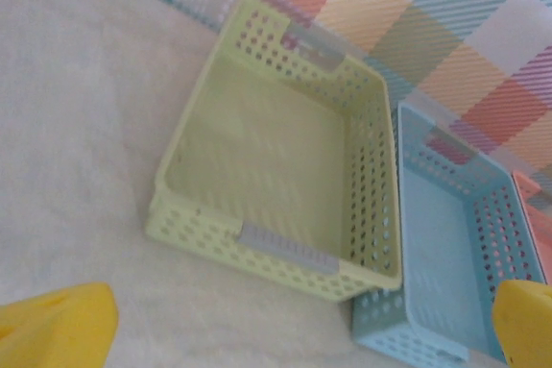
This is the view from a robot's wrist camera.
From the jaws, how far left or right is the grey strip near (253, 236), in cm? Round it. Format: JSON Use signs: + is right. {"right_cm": -3}
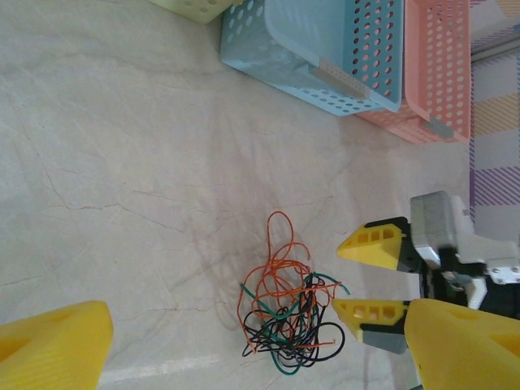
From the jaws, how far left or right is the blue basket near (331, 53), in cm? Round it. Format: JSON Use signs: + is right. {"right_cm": 10}
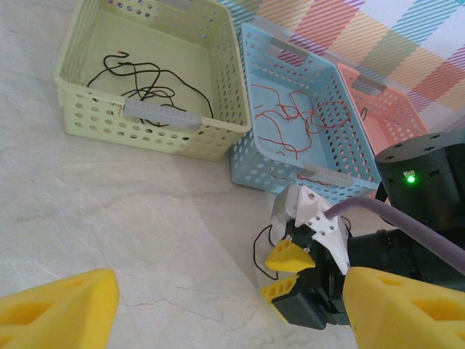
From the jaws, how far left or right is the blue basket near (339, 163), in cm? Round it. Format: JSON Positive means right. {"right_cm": 19}
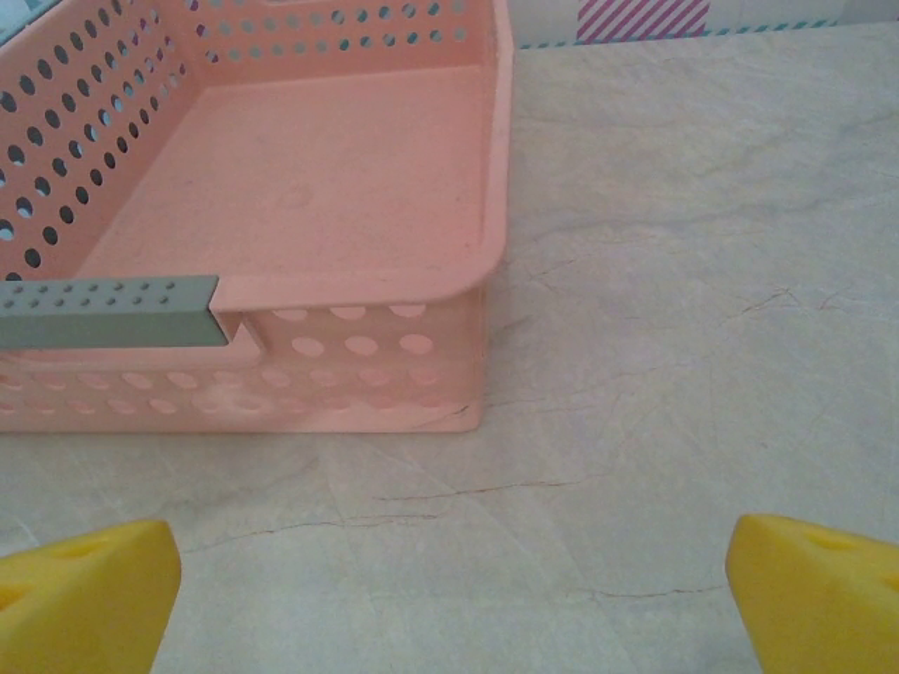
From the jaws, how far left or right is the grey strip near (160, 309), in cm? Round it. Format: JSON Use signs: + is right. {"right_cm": -6}
